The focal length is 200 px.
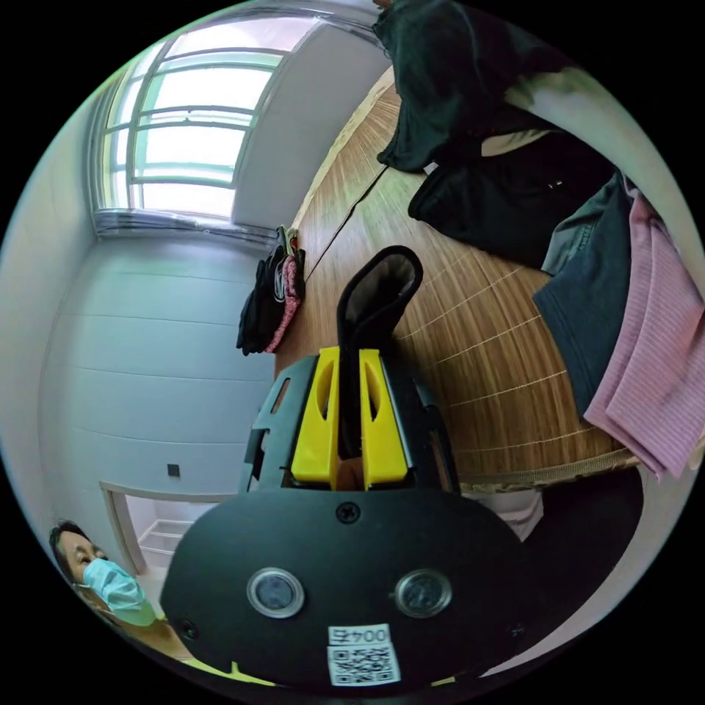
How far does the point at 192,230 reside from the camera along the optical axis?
5.073ft

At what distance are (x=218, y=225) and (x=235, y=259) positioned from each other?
17.33 inches

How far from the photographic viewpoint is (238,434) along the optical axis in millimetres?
1421

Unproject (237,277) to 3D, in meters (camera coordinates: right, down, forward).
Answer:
(-1.249, -0.859, 1.887)

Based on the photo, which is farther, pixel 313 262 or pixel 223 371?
pixel 223 371

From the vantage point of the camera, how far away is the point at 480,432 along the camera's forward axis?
0.220 meters

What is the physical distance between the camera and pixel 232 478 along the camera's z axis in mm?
1268

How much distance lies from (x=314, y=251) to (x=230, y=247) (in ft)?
6.135

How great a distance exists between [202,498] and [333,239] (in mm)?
1894

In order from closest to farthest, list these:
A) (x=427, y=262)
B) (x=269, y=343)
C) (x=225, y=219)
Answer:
1. (x=427, y=262)
2. (x=269, y=343)
3. (x=225, y=219)

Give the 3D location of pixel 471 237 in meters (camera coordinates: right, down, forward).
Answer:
(0.166, -0.169, 0.231)

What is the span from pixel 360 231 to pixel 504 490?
0.634m

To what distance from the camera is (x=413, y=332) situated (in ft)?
1.102

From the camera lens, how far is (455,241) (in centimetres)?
26.8

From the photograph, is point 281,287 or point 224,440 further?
point 224,440

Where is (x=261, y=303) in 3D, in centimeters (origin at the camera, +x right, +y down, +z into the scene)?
(-40.4, -23.5, 82.4)

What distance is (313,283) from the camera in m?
0.772

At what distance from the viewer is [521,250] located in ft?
0.571

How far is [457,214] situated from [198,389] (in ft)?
6.156

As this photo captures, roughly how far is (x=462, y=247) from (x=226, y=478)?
1.878 meters

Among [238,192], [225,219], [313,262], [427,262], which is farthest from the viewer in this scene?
[225,219]

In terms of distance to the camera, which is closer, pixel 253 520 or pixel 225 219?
pixel 253 520

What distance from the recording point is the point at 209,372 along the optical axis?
1.462m
